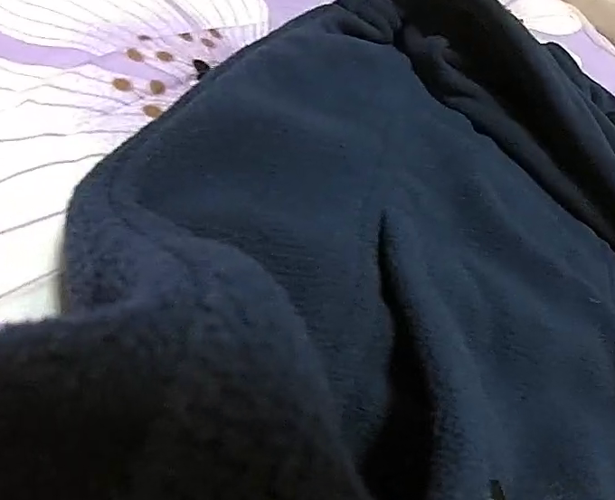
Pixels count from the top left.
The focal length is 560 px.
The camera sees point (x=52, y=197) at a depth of 4.6 in.
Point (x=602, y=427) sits 5.4 in from the camera.
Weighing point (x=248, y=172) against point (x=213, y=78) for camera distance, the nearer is point (x=248, y=172).
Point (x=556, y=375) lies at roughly 5.7 in from the camera.
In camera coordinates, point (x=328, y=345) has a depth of 4.5 in.
